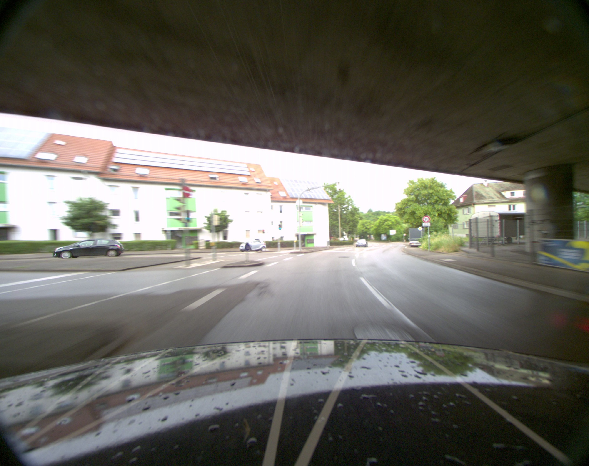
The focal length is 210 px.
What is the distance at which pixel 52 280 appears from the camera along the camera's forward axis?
7.71m

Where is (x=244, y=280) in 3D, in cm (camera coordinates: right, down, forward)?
(-185, 164, 747)

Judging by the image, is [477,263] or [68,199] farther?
[68,199]

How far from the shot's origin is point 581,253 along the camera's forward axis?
20.2 ft

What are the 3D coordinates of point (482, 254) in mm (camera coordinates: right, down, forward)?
(10942, 1135, 12128)

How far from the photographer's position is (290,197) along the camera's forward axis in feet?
122

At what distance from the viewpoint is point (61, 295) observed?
19.3 ft

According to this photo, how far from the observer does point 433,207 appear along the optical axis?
39264 millimetres

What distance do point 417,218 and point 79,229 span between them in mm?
49772

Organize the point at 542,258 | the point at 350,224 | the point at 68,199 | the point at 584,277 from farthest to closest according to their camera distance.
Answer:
the point at 350,224 → the point at 68,199 → the point at 542,258 → the point at 584,277

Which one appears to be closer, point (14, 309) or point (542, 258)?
point (14, 309)

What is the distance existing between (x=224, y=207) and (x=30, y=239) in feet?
61.9

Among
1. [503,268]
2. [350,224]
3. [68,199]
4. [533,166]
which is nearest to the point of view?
[503,268]

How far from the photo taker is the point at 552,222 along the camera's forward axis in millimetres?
10132

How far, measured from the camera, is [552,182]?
10.1 meters

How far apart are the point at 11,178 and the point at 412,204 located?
54619 millimetres

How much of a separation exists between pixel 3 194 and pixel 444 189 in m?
59.0

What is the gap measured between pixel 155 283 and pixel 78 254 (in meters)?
13.8

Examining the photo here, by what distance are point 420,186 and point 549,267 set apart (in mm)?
38231

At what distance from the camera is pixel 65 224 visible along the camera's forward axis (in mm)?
19563

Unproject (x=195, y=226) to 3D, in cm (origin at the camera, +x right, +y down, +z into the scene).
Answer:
(-1320, -120, 2737)

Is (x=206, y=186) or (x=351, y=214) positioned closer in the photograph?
(x=206, y=186)

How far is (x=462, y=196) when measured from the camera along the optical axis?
4409 centimetres
